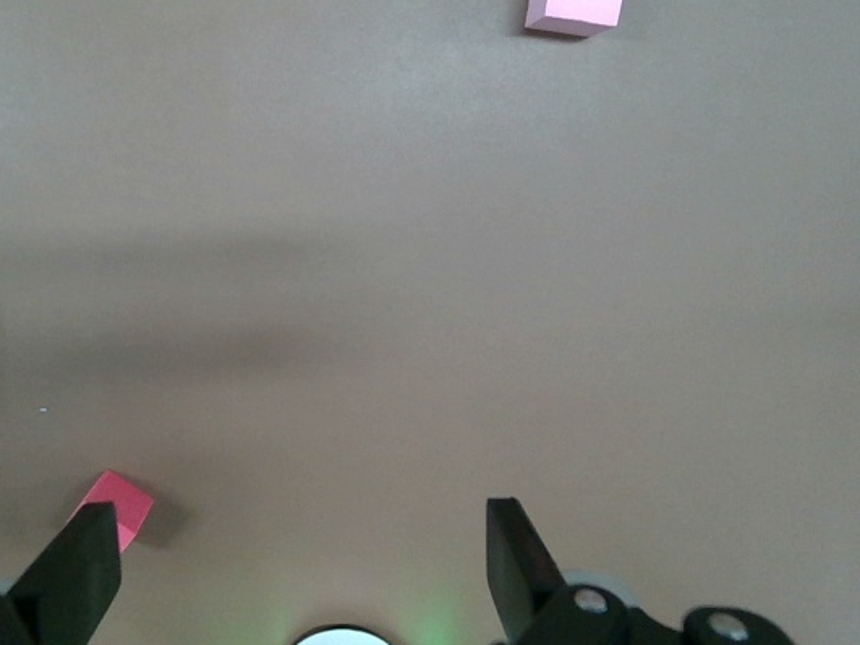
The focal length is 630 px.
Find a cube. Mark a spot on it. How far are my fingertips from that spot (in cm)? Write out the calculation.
Where the fingertips would meet: pixel (304, 508), depth ≈ 16.4 cm
Cube: pixel (131, 503), depth ≈ 62.4 cm
Forward = object depth - fingertip depth = 62.4 - 16.4 = 46.0 cm
Right of the fingertips ≈ -20.3 cm
Down from the fingertips ≈ 16.4 cm
Distance = √(forward² + right² + down²) = √(46.0² + (-20.3)² + 16.4²) = 52.9 cm
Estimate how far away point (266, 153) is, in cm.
57.2
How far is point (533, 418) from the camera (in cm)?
62.5
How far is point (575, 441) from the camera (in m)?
0.63
